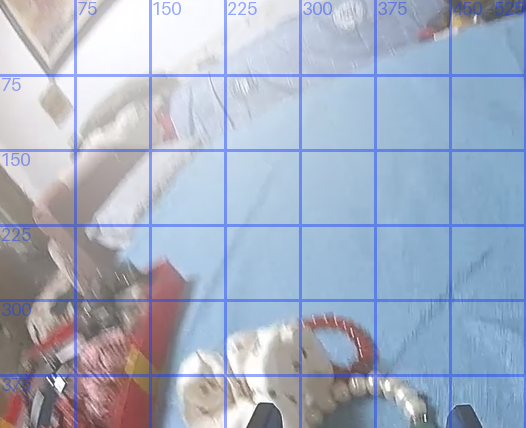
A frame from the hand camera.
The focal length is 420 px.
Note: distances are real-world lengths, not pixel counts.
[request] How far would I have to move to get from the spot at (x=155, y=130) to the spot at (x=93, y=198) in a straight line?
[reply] roughly 1.7 feet
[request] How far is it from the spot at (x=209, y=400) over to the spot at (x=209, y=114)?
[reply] roughly 6.3 feet
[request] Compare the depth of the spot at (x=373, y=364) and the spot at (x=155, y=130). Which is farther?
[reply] the spot at (x=155, y=130)
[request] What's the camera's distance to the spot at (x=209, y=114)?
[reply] roughly 6.6 feet
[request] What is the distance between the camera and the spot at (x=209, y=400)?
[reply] roughly 0.6 feet
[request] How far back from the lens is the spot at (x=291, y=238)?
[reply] roughly 1.1 feet
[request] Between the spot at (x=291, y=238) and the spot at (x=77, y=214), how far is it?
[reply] roughly 5.7 feet
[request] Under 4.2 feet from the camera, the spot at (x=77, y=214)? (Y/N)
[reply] N
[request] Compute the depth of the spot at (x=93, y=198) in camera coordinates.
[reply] roughly 6.2 feet
